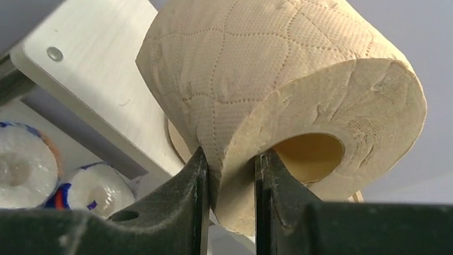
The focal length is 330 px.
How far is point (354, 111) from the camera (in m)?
0.132
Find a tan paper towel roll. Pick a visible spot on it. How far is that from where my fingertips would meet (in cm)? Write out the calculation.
Where the fingertips would meet: at (236, 152), depth ≈ 14.9 cm
Tan paper towel roll: at (257, 60), depth ≈ 11.8 cm
Forward = object depth - fingertip depth = 11.8 - 14.9 = -3.1 cm
Right of the fingertips ≈ 0.9 cm
Down from the fingertips ≈ -3.6 cm
Straight-line distance = sqrt(forward^2 + right^2 + down^2) = sqrt((-3.1)^2 + 0.9^2 + (-3.6)^2) = 4.8 cm
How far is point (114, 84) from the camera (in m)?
0.295
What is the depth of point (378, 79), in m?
0.120
